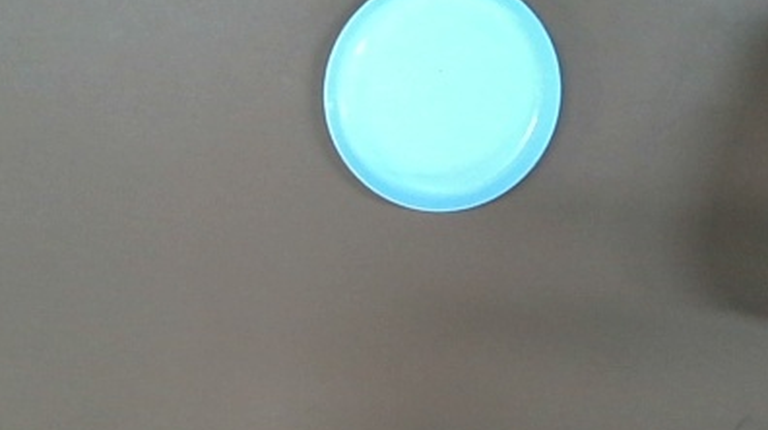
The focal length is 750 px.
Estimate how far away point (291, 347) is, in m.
0.664
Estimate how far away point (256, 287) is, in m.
0.654
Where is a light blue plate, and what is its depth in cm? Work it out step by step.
Pixel: (443, 76)
Endpoints: (324, 92), (559, 92)
Apparent span = 559 − 324 = 235 px
Actual span ≈ 18.5 cm
Distance from the camera = focal length × actual span ÷ apparent span = 750 × 18.5 ÷ 235 = 59.0 cm
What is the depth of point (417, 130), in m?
0.611
